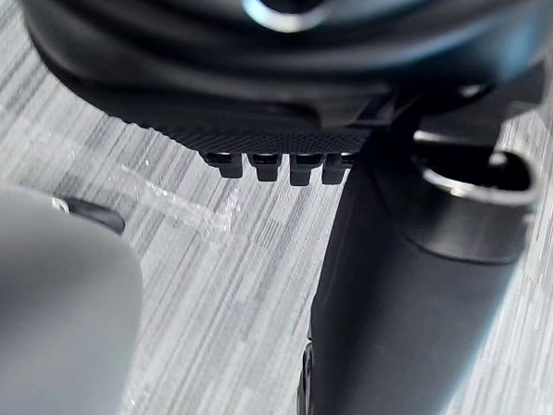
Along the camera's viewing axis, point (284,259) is 71.9 cm out.
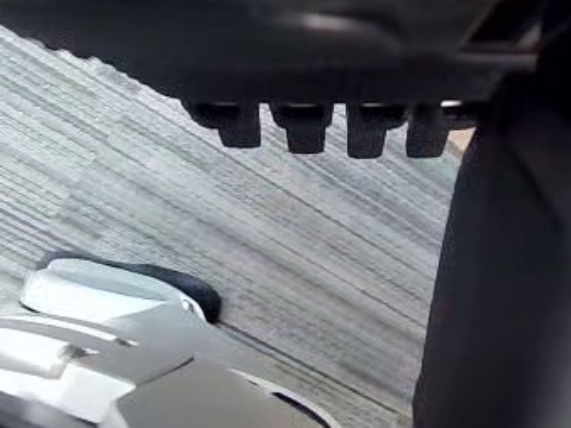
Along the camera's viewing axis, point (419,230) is 68.5 cm out.
